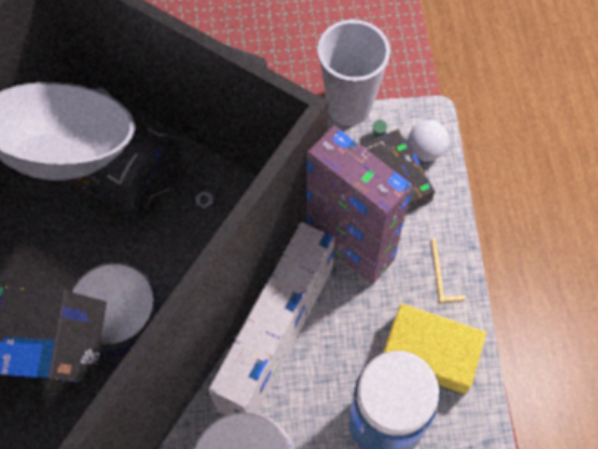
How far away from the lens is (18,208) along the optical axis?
0.99m

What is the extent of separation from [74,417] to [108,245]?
17.0 centimetres

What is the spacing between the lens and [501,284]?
193.5 centimetres

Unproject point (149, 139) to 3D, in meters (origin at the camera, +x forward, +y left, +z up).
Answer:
(0.925, 0.144, 0.083)

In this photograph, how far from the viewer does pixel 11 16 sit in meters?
0.85

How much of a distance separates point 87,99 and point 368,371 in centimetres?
37.1

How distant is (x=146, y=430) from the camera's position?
0.82 meters

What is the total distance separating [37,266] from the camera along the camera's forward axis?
38.02 inches

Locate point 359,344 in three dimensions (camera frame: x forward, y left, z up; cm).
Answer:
(93.3, -6.0, -11.8)

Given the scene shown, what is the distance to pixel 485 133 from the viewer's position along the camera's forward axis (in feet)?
6.79

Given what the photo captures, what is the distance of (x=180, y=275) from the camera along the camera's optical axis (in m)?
0.96

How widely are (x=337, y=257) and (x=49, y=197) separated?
0.30 m

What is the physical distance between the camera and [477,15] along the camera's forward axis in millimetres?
2194
